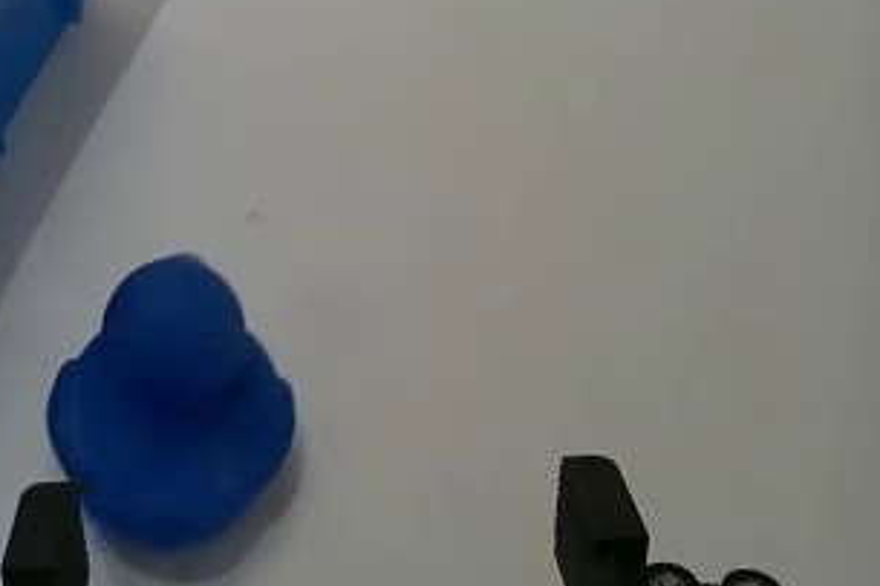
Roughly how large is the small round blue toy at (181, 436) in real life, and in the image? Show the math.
Real size ≈ 4.7 cm
Edge pixels: (107, 310), (232, 524)
Apparent size = sqrt((232 - 107)^2 + (524 - 310)^2) = 248 px
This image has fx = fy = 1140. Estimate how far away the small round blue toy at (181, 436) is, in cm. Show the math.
Depth = focal length * real size / apparent size = 1140 * 4.7 / 248 = 21.6 cm
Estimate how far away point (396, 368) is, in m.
0.25
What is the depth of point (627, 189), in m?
0.28
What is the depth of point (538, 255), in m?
0.27
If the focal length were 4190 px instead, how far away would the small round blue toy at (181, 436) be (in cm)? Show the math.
Depth = focal length * real size / apparent size = 4190 * 4.7 / 248 = 79.4 cm
